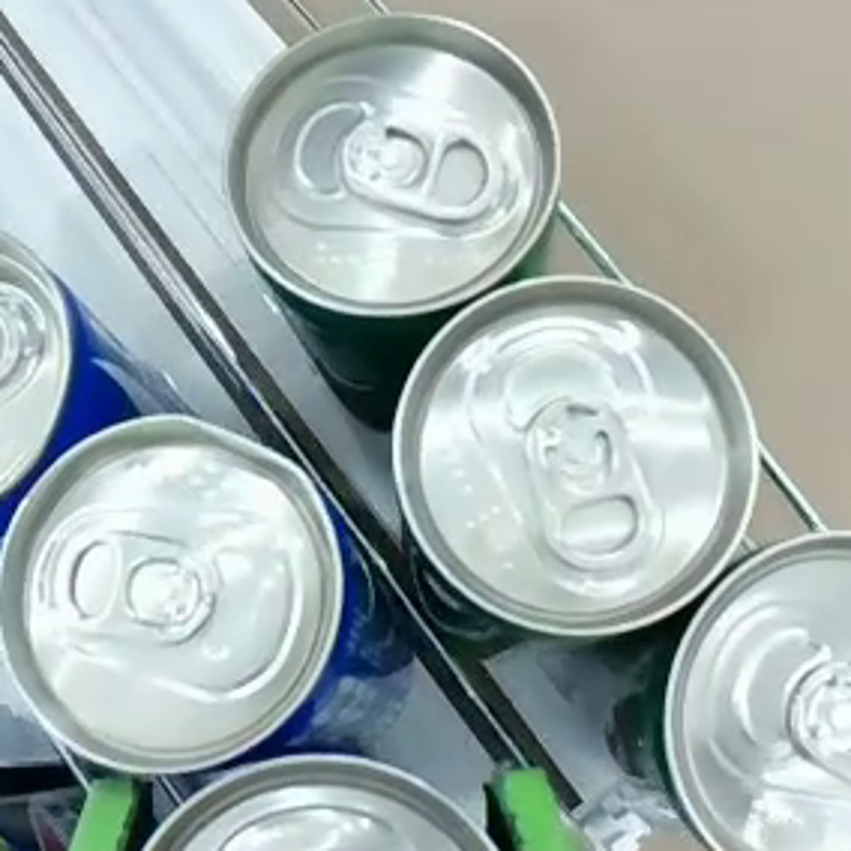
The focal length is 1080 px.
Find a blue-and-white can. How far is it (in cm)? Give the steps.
Position in the image: (190, 618)
Edges: (23, 693), (342, 534)
Size in pixels = sqrt((342 - 23)**2 + (693 - 534)**2) = 356 px
Physical size ~ 5.1 cm
Distance = focal length * physical size / size in pixels = 1080 * 5.1 / 356 = 15.5 cm
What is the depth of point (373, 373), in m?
0.188
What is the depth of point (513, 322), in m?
0.153
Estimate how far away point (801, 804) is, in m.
0.137
